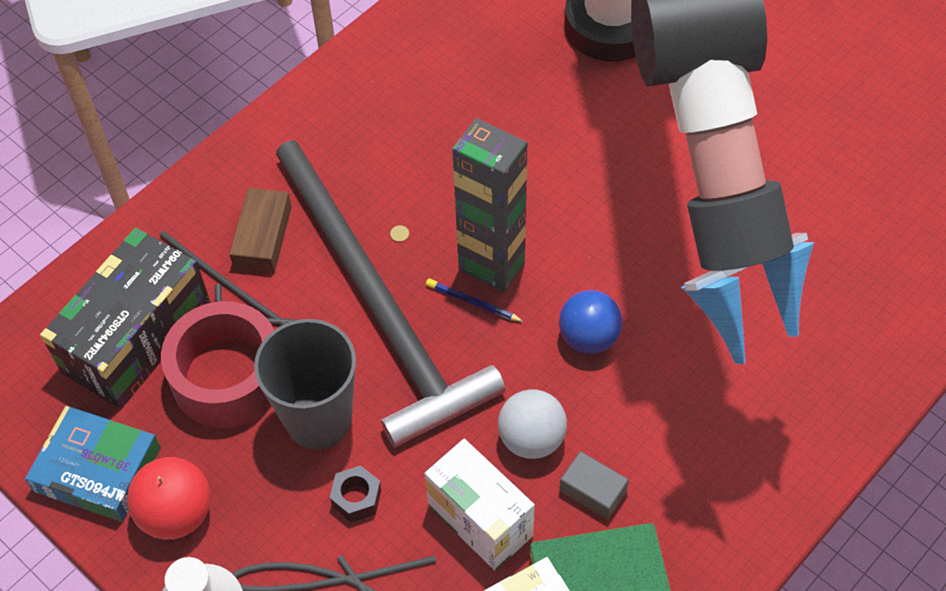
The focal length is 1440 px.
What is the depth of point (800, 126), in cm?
143.5
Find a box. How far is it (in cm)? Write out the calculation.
Location: (124, 317)
Endpoints: (73, 380), (180, 252)
Apparent size = √((180 − 73)² + (380 − 252)²) = 167 px
Real size ≈ 14.8 cm
Distance from the camera = focal length × real size / apparent size = 1440 × 14.8 / 167 = 127.6 cm
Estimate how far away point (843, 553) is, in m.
2.09
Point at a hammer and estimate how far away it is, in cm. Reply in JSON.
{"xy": [389, 316], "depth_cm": 129.9}
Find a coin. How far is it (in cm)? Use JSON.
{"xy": [399, 233], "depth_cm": 137.4}
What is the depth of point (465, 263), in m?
1.34
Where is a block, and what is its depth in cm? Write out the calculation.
Location: (593, 484)
Endpoints: (567, 469), (620, 500)
Apparent size = √((620 − 567)² + (500 − 469)²) = 61 px
Real size ≈ 5.1 cm
Distance from the camera = focal length × real size / apparent size = 1440 × 5.1 / 61 = 120.4 cm
